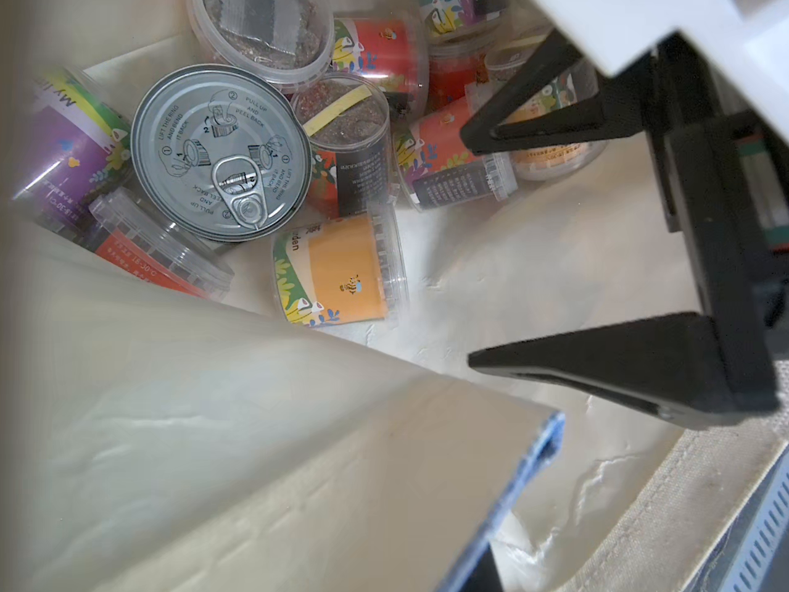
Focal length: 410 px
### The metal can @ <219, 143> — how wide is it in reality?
Best guess: 7.4cm.

